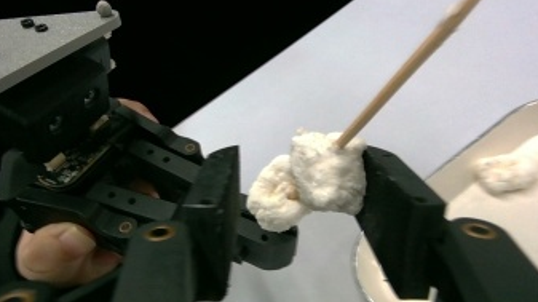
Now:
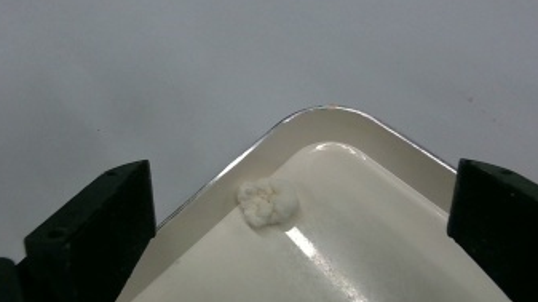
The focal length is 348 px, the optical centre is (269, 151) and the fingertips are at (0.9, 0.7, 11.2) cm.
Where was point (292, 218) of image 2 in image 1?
[533, 185]
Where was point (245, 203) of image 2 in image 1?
[485, 173]
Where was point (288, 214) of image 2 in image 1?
[531, 179]
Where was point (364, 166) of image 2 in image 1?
out of view
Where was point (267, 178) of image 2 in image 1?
[505, 155]
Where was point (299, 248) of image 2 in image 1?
out of view
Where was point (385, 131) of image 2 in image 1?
out of view
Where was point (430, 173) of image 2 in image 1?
out of view
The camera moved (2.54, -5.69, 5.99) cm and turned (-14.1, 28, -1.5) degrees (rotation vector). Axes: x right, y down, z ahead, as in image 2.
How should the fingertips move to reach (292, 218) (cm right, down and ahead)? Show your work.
In image 1: (533, 185)
Lens distortion: small
Corrected for the turn = (533, 185) rotated by (14.1, -28, 1.5) degrees = (326, 103)
Parallax in y = 103 − 218 = -115 px
Pixels from centre = 103 − 151 = -48 px
Depth = (focal length × move down − pixels from centre × move ahead) ÷ parallax = (348 × (-5.69) − (-48) × 5.99) ÷ (-115) = (-1980.12 − (-287.52)) ÷ (-115) = -1692.6 ÷ (-115) = 14.7 cm
Right of the camera = (x − centre x) × depth ÷ focal length = (292 − 269) × 14.7 ÷ 348 = 1.0 cm
Down from the camera = (y − centre y) × depth ÷ focal length = (218 − 151) × 14.7 ÷ 348 = 2.8 cm
Offset = (right, down, depth) − fingertips = (1.0, 2.8, 14.7) − (0.9, 0.7, 11.2) = (0.1, 2.1, 3.5) cm
Would closing now pinch that exact spot? no
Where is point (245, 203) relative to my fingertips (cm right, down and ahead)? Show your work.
In image 1: (485, 173)
Lens distortion: small
Corrected for the turn = (485, 173) rotated by (14.1, -28, 1.5) degrees = (293, 91)
Parallax in y = 91 − 203 = -112 px
Pixels from centre = 91 − 151 = -60 px
Depth = (focal length × move down − pixels from centre × move ahead) ÷ parallax = (348 × (-5.69) − (-60) × 5.99) ÷ (-112) = (-1980.12 − (-359.4)) ÷ (-112) = -1620.72 ÷ (-112) = 14.5 cm
Right of the camera = (x − centre x) × depth ÷ focal length = (245 − 269) × 14.5 ÷ 348 = -1.0 cm
Down from the camera = (y − centre y) × depth ÷ focal length = (203 − 151) × 14.5 ÷ 348 = 2.2 cm
Offset = (right, down, depth) − fingertips = (-1.0, 2.2, 14.5) − (0.9, 0.7, 11.2) = (-1.9, 1.5, 3.3) cm
Would closing now pinch that exact spot? no
